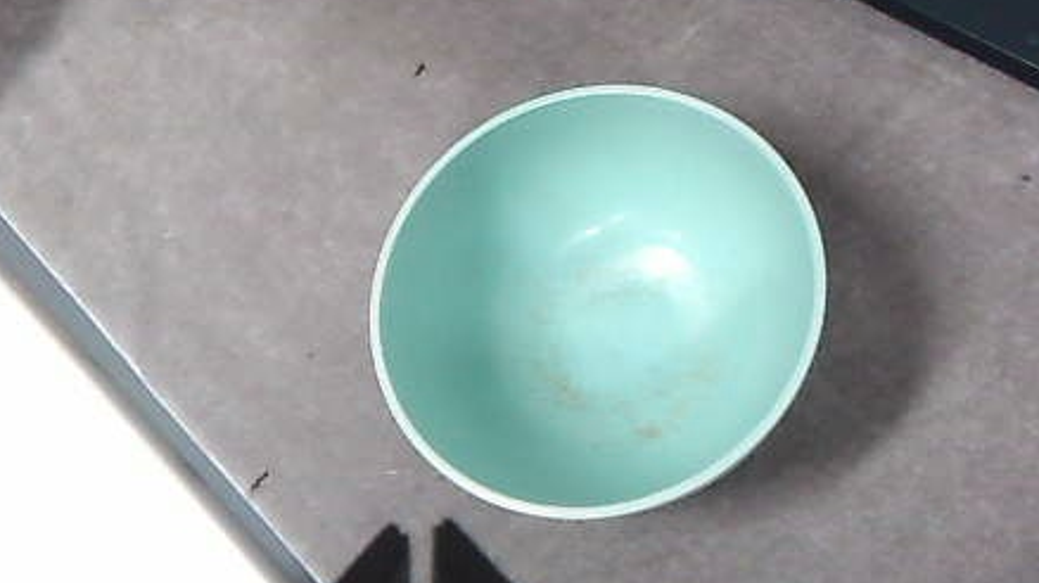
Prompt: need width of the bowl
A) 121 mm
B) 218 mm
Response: A)

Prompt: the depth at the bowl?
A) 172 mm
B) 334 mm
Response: B)

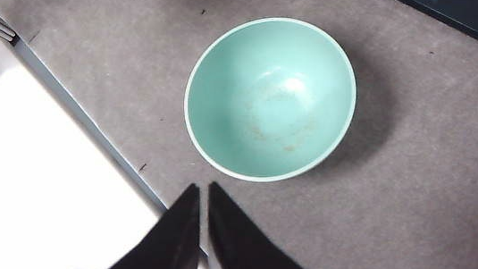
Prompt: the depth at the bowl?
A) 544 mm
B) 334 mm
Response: B)

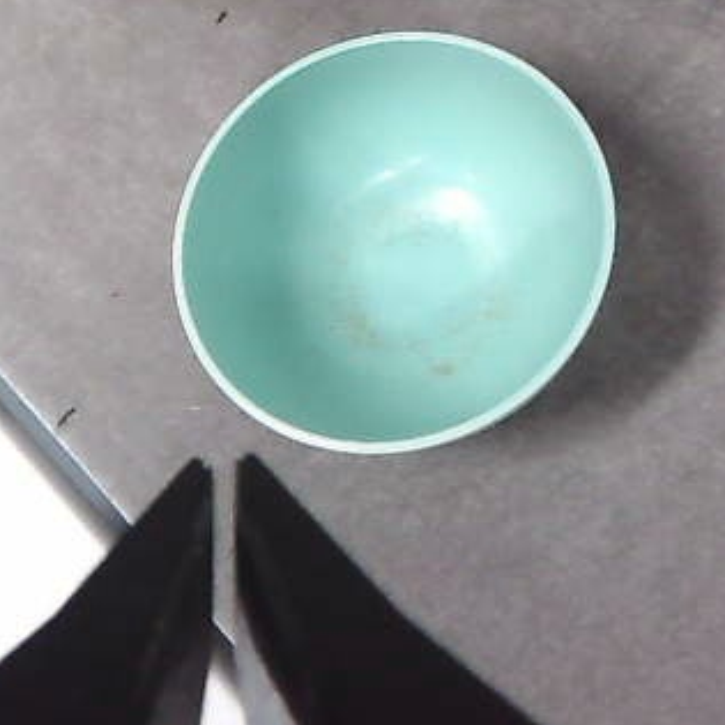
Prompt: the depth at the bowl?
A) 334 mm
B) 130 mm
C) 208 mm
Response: A)

